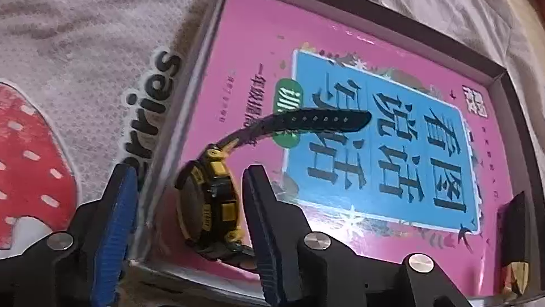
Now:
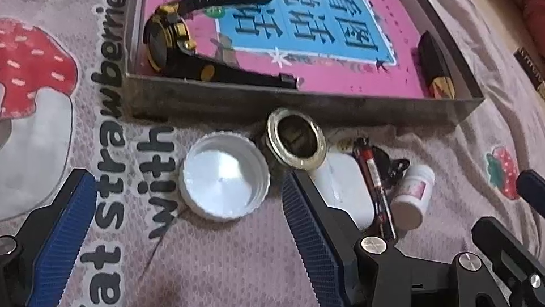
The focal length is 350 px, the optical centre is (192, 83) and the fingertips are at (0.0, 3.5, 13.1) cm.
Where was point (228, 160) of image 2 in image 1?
out of view
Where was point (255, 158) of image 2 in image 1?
out of view
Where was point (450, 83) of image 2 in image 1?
[526, 270]
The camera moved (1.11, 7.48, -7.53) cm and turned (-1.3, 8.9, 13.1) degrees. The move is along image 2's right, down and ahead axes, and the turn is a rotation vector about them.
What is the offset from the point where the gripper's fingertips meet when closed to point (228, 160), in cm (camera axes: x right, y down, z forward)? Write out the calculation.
Same point in image 1: out of view, so can't triangulate
Depth ~ 20.3 cm
Right of the camera = (x - centre x) * depth / focal length = (228 - 192) * 20.3 / 350 = 2.1 cm
Down from the camera = (y - centre y) * depth / focal length = (160 - 83) * 20.3 / 350 = 4.5 cm
From the fingertips = (right, down, depth) - fingertips = (2.1, 4.5, 20.3) - (0.0, 3.5, 13.1) = (2.1, 1.0, 7.2) cm
Would the fingertips close on that exact spot? no
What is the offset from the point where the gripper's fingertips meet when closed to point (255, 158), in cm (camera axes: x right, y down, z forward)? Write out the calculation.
Same point in image 1: out of view, so can't triangulate
Depth ~ 20.0 cm
Right of the camera ~ 3.7 cm
Down from the camera ~ 4.4 cm
From the fingertips = (right, down, depth) - fingertips = (3.7, 4.4, 20.0) - (0.0, 3.5, 13.1) = (3.7, 0.9, 6.9) cm
Would the fingertips close on that exact spot? no
